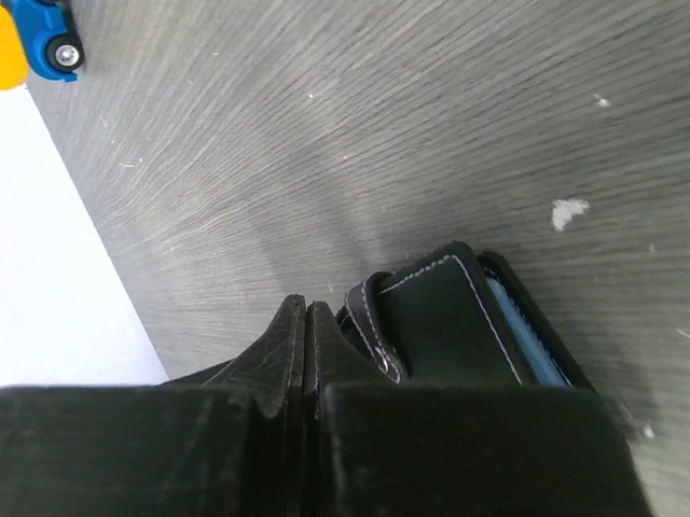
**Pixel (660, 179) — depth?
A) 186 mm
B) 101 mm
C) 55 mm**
B)

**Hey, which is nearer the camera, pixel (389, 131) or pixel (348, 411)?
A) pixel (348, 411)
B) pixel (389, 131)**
A)

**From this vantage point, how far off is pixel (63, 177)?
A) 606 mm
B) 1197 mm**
A)

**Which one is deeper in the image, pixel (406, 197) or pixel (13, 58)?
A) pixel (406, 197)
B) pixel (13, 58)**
B)

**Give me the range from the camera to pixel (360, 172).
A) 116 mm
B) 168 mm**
B)

